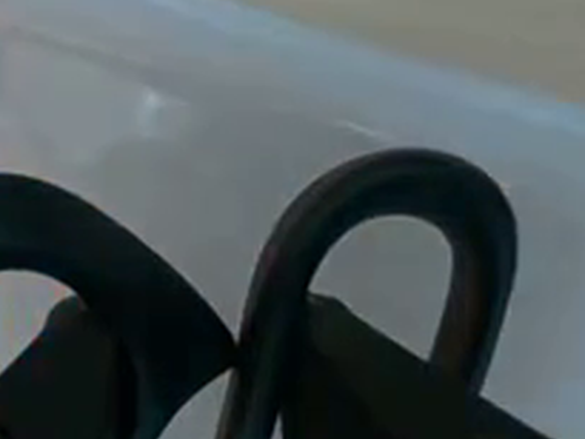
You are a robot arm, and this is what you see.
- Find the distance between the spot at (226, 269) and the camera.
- 13.5 cm.
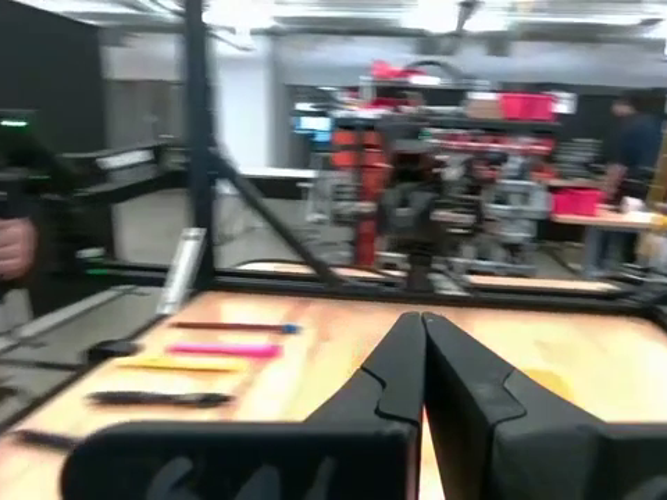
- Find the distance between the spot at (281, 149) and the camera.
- 492.0 cm.
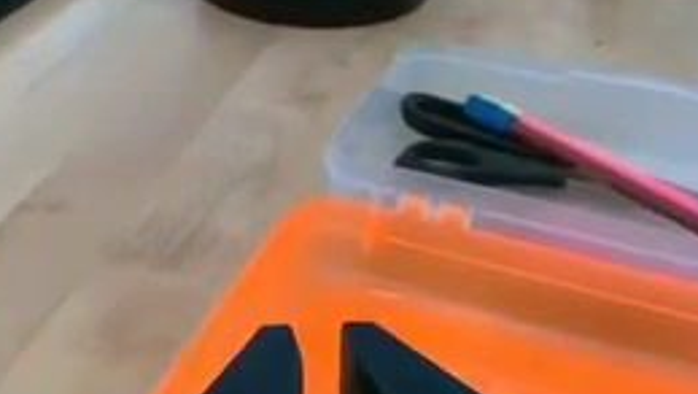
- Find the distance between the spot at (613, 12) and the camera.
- 58.1 cm.
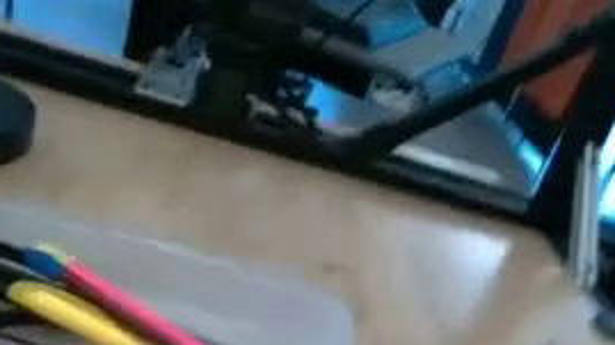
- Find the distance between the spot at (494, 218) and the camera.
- 79.6 cm.
